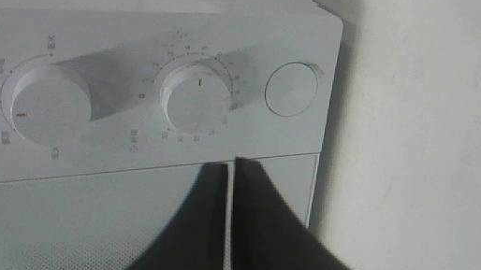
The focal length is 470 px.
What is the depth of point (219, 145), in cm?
28.8
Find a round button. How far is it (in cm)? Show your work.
Position in the image: (291, 88)
Opposite edges: (291, 63), (291, 116)
Apparent span = 116 - 63 = 53 px
Real span: about 3.5 cm
Distance from the camera = focal length * real span / apparent span = 470 * 3.5 / 53 = 31.0 cm
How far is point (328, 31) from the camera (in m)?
0.28
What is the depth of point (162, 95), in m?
0.26
